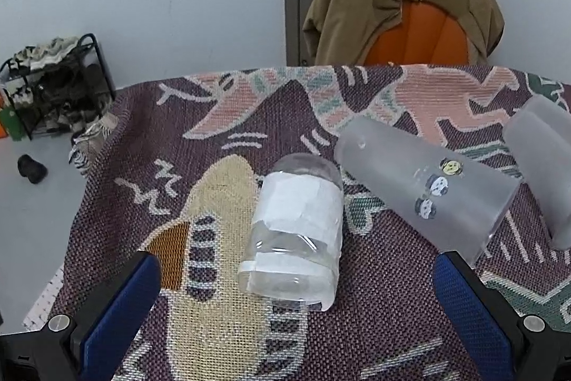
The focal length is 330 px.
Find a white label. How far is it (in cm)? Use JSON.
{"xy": [299, 202], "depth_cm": 20.7}
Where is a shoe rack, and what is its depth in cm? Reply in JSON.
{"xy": [55, 87], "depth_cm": 134.1}
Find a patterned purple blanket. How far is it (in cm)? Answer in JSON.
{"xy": [344, 361], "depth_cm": 18.6}
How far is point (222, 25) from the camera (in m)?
1.525
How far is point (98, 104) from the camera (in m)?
1.499
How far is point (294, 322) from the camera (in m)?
0.208
